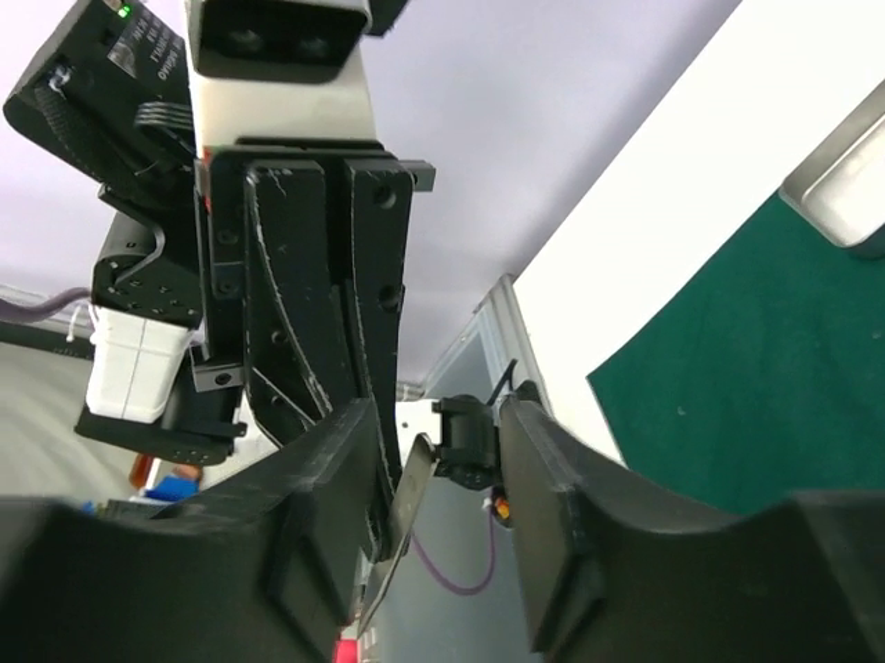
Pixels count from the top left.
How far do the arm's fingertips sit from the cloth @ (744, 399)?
About 0.369 m
